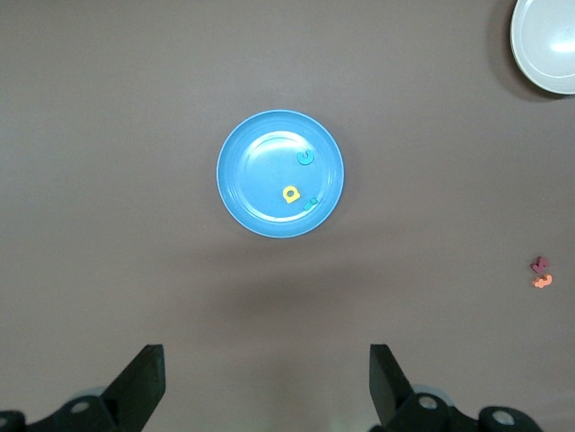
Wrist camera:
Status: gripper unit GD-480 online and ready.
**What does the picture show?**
It shows a robot gripper's view of a plain surface with a blue plate, part of a white dish and some small colorful pieces.

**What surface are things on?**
A plain grayish-brown surface

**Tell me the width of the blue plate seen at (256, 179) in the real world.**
199 millimeters

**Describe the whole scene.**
A blue plate holding a few small colorful pieces sits on a plain grayish-brown surface, with part of a white dish at the upper right. Two small pieces, one dark pink and one orange, lie on the surface at the right. Dark gripper fingers reach in from the bottom corners.

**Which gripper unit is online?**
GD-480

